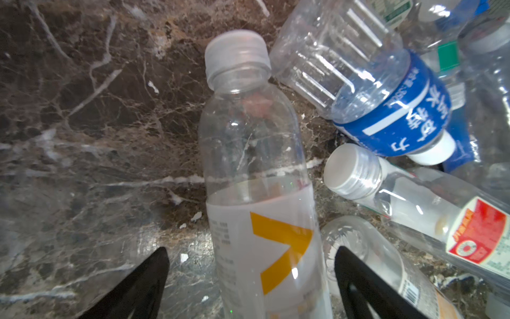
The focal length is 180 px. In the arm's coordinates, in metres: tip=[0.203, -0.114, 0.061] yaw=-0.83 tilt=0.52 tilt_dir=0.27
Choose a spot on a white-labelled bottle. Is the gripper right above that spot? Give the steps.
White-labelled bottle: at (261, 205)
Spot straight below the gripper: (248, 257)
Gap right in the image ≈ 0.003 m
Gap up in the image ≈ 0.028 m
Image right, in the arm's axes = (cos(yaw), sin(yaw)) = (cos(-0.83), sin(-0.83)) = (0.675, -0.738)
Image up, in the arm's axes = (-sin(yaw), cos(yaw)) = (0.738, 0.675)
Move = gap right · image right + gap up · image up = 0.003 · (0.675, -0.738) + 0.028 · (0.738, 0.675) = (0.023, 0.017) m
New position = tip + move = (0.203, -0.114) + (0.023, 0.017) = (0.226, -0.097) m
Distance to move = √(0.023² + 0.017²) = 0.029 m
Lined up (within 0.02 m)? 0.029 ≥ 0.02, so no
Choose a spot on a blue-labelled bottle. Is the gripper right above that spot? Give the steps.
Blue-labelled bottle: at (339, 55)
Spot straight below the gripper: (248, 257)
Gap right in the image ≈ 0.053 m
Gap up in the image ≈ 0.104 m
Image right, in the arm's axes = (cos(yaw), sin(yaw)) = (cos(-0.83), sin(-0.83)) = (0.675, -0.738)
Image up, in the arm's axes = (-sin(yaw), cos(yaw)) = (0.738, 0.675)
Move = gap right · image right + gap up · image up = 0.053 · (0.675, -0.738) + 0.104 · (0.738, 0.675) = (0.113, 0.031) m
New position = tip + move = (0.203, -0.114) + (0.113, 0.031) = (0.316, -0.083) m
Distance to move = √(0.113² + 0.031²) = 0.117 m
Lined up (within 0.02 m)? 0.117 ≥ 0.02, so no
